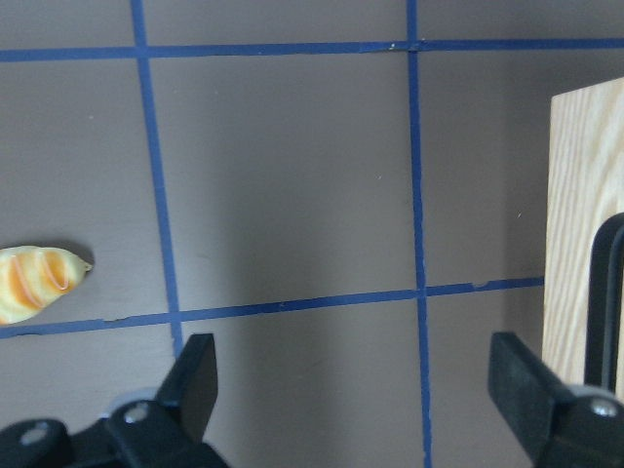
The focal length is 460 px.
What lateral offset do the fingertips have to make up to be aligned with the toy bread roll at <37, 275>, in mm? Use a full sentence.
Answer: To line the gripper up with the toy bread roll at <37, 275>, it needs to move 249 millimetres to the left.
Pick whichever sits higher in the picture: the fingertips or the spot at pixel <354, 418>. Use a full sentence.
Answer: The fingertips are higher in the picture.
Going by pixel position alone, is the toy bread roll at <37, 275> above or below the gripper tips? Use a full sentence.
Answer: In the picture, the toy bread roll at <37, 275> is above the gripper tips.
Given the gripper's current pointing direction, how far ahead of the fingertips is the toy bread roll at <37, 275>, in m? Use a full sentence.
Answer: Moving straight along its axis, the tool tip reaches the level of the toy bread roll at <37, 275> after 0.206 metres.
